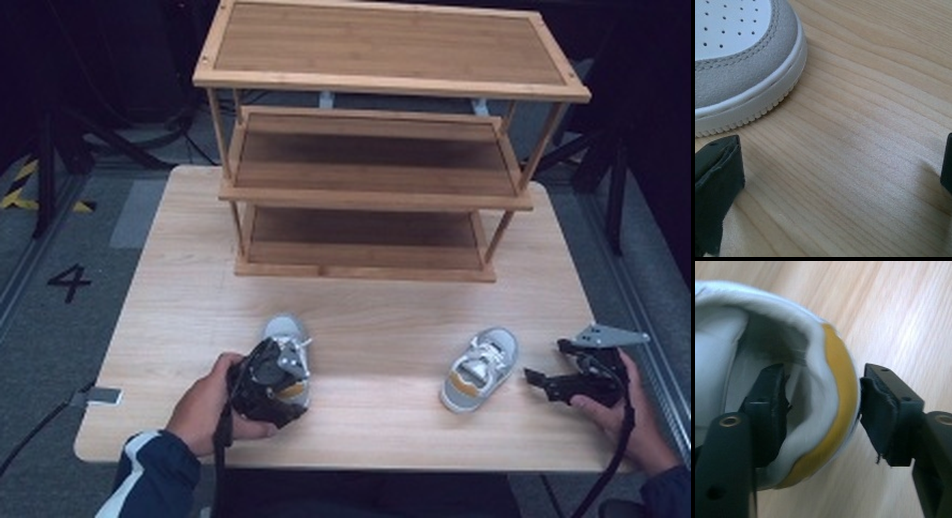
Length of the straight line joining the spot at (898,309) and the spot at (795,286) in inches? 2.5
What's the distance to the spot at (760,275) from the camera position in inches? 5.4
Which is the closer of the two, the spot at (898,309) or the spot at (743,444)? spot at (743,444)
What depth would a depth sensor at the camera report for the spot at (795,286) in inches? 5.5
Distance of the spot at (854,354) from the lens in inches? 5.4
Would you say the spot at (841,318) sits under 10 inches away from the camera? Return a boolean. True
Find the depth of the spot at (884,299). Use inches. 5.6
